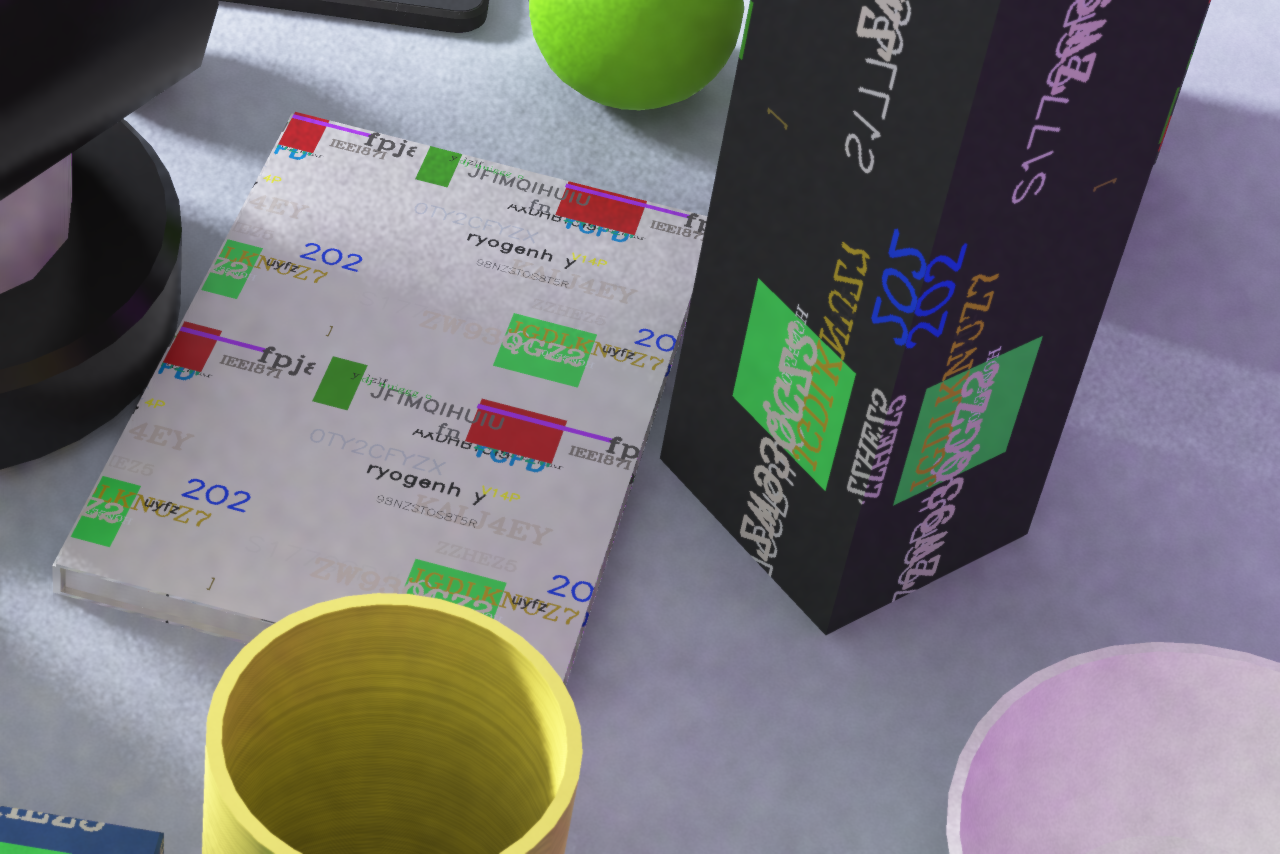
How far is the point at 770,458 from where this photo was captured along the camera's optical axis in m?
0.700

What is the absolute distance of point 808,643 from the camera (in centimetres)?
70.7

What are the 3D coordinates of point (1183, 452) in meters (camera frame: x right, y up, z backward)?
(0.151, -0.007, -0.775)

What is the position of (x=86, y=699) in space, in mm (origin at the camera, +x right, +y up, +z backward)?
(-132, -65, -665)

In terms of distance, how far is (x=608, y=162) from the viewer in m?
0.830

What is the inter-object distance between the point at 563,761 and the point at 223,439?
19.8 centimetres

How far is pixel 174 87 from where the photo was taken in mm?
828

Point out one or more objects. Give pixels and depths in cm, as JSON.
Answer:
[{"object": "book", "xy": [395, 397], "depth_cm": 73.4}]

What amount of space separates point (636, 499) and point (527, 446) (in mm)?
32

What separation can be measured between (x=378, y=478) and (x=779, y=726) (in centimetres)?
12.1

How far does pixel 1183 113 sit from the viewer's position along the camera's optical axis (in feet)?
2.900

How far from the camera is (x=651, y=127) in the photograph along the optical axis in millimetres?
844

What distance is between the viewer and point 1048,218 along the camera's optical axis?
0.639 meters

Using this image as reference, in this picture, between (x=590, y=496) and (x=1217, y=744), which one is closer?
(x=1217, y=744)

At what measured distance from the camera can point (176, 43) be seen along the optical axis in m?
0.693

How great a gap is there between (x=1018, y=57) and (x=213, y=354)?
25.1 cm

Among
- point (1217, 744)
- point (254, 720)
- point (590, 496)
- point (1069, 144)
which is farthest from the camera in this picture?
point (590, 496)

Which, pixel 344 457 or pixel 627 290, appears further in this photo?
pixel 627 290
